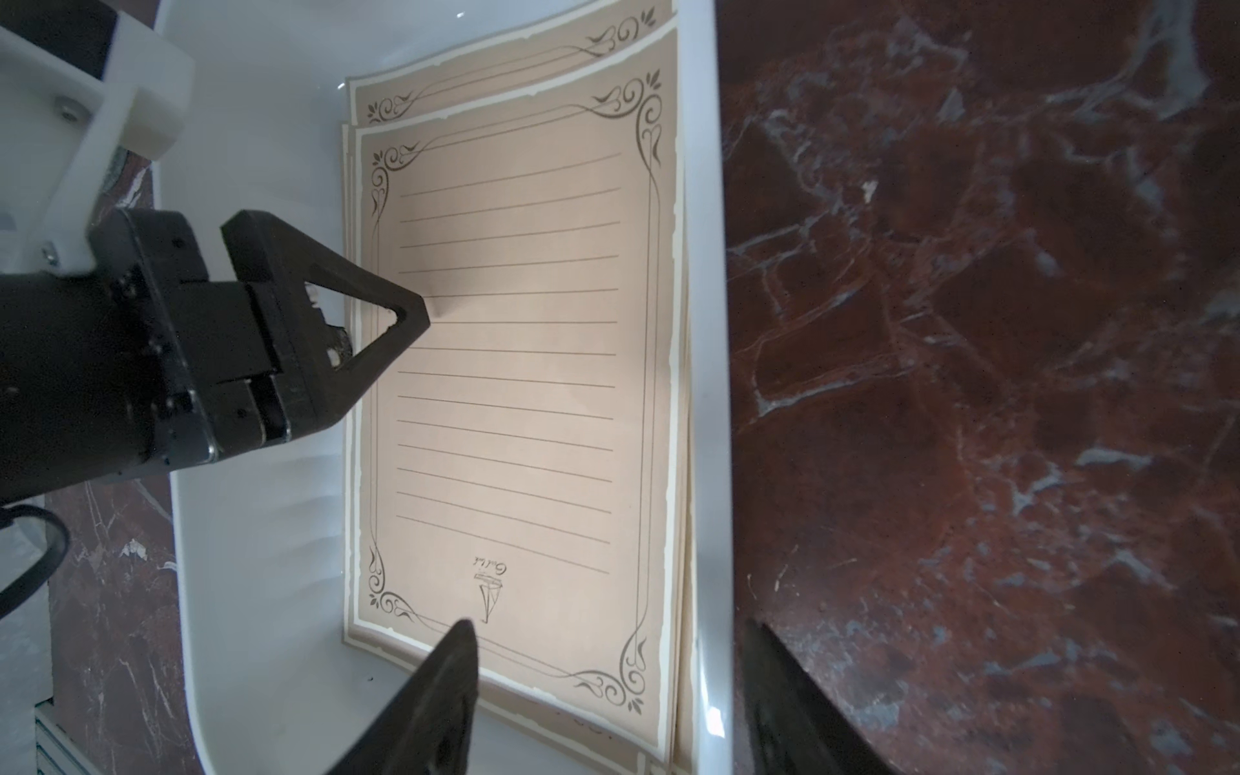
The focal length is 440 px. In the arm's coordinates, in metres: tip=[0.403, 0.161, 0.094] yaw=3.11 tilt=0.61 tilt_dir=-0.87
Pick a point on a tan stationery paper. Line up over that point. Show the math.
Tan stationery paper: pixel (514, 485)
Spot straight below the gripper: (694, 530)
Error right in the picture ≈ -0.084 m
Error up in the picture ≈ 0.007 m
Picture right, in the arm's axes = (cos(yaw), sin(yaw)) = (cos(3.11), sin(3.11)) = (-1.000, 0.032)
Picture up, in the arm's axes = (-sin(yaw), cos(yaw)) = (-0.032, -1.000)
Move = error right × picture right + error up × picture up = -0.084 × (-1.000, 0.032) + 0.007 × (-0.032, -1.000) = (0.084, -0.010) m
Target = tip + move = (0.403, 0.161) + (0.084, -0.010) = (0.487, 0.151) m
Length of the move = √(0.084² + (-0.010)²) = 0.085 m
Lined up already (within 0.02 m)? 0.085 ≥ 0.02, so no
